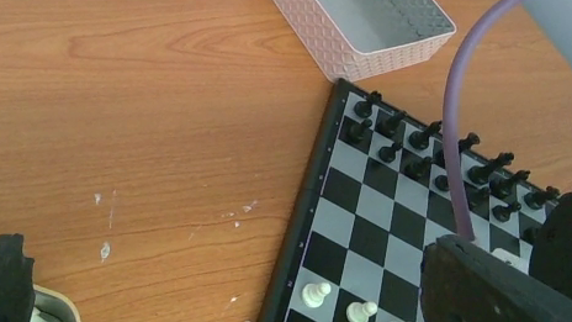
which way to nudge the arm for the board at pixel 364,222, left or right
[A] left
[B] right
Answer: B
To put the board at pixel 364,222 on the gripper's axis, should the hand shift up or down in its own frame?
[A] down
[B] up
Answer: A
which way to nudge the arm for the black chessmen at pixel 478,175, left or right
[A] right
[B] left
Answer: A
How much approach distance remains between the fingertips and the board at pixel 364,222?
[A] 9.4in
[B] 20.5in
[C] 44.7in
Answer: A
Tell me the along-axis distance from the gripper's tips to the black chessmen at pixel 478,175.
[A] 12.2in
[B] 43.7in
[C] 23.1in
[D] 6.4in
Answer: A
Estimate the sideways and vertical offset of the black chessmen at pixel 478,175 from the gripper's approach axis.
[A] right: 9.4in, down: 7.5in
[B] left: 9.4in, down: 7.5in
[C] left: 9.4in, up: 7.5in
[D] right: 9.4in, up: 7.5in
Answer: A
